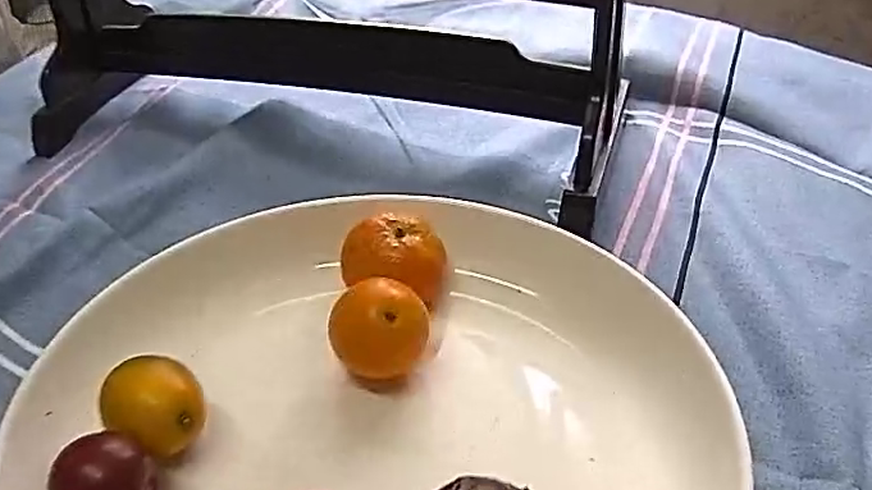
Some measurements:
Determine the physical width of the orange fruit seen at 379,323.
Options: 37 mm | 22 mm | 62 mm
37 mm
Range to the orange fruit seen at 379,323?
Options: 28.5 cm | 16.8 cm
28.5 cm
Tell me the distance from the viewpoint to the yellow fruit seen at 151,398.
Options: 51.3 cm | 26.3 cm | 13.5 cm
26.3 cm
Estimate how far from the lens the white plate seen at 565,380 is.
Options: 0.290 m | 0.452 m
0.290 m
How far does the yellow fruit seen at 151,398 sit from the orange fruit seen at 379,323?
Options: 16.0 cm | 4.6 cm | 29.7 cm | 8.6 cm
8.6 cm
